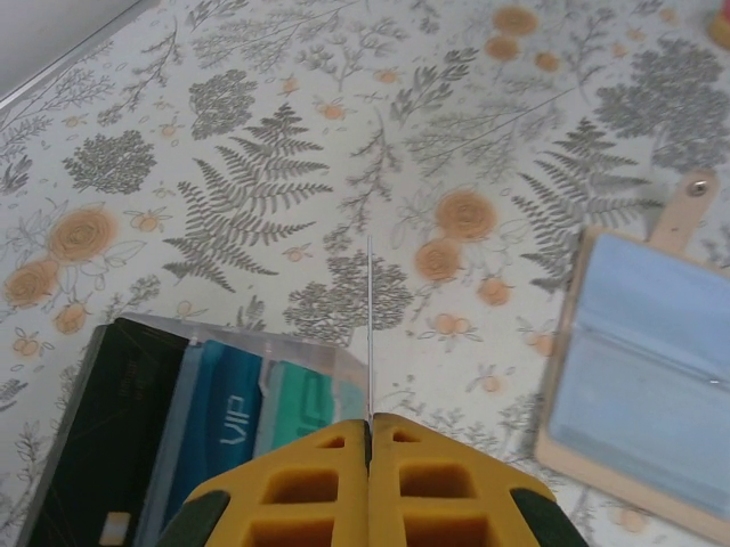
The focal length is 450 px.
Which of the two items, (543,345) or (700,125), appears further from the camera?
(700,125)

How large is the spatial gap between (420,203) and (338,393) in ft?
0.474

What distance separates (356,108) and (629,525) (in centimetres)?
31.3

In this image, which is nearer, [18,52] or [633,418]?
[633,418]

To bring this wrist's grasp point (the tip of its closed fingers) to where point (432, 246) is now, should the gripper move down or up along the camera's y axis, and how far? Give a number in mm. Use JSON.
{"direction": "up", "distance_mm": 52}

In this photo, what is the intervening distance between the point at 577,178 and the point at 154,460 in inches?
12.31

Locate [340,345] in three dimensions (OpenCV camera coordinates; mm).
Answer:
(-11, 42, 262)

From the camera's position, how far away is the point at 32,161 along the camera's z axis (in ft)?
1.031

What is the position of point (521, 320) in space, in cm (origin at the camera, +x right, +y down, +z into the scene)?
(9.8, 2.8, 27.1)

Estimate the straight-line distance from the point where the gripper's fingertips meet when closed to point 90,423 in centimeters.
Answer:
13.4

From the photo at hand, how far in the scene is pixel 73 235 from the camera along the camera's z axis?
0.289 m

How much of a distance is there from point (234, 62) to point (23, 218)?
0.194 m

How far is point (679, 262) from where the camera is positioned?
273 millimetres

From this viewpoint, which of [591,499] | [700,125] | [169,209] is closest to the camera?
[591,499]

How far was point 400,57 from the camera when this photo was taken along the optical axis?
1.215 feet

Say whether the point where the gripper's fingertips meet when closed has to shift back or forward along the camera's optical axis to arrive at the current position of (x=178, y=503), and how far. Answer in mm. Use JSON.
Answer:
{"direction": "forward", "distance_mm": 79}

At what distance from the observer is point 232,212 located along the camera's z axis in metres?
0.300

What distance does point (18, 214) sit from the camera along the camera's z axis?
29.4 centimetres

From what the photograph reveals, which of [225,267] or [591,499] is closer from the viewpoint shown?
[591,499]

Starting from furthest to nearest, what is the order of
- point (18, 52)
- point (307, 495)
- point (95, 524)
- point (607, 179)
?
point (18, 52) → point (607, 179) → point (95, 524) → point (307, 495)

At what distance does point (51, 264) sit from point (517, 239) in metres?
0.298

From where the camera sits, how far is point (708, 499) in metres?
0.226

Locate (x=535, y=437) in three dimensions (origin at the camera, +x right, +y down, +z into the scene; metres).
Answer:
(0.095, 0.088, 0.241)

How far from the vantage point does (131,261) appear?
0.925 ft

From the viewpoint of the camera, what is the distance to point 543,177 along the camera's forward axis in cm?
31.9

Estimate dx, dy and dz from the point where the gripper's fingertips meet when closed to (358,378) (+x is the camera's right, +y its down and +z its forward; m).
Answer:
(-0.003, 0.022, 0.150)

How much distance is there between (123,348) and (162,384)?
2.3cm
